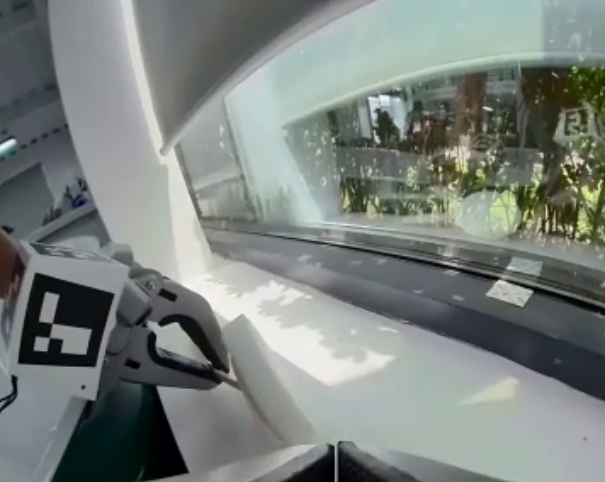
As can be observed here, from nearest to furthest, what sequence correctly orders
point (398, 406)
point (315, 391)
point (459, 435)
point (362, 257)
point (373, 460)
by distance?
1. point (373, 460)
2. point (459, 435)
3. point (398, 406)
4. point (315, 391)
5. point (362, 257)

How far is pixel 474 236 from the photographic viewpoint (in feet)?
1.076

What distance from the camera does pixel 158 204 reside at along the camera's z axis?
2.038 ft

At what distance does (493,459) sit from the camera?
0.349ft

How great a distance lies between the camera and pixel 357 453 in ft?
0.235

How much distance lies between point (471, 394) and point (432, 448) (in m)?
0.064

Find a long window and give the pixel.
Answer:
(502,167)

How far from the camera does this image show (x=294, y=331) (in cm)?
32.3

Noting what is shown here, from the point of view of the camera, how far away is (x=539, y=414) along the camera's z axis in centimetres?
12.1

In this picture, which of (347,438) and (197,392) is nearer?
(347,438)

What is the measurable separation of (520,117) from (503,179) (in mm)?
84

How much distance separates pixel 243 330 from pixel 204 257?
0.568m

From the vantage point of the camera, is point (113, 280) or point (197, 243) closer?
point (113, 280)

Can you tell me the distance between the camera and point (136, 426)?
212 mm

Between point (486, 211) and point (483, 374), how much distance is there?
237 mm

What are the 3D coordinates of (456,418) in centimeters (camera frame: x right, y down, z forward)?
(12.3, 13.5, 14.8)

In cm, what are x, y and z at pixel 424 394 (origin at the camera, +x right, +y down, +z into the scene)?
(10.7, 13.0, 18.0)

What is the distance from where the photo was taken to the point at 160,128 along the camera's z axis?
543mm
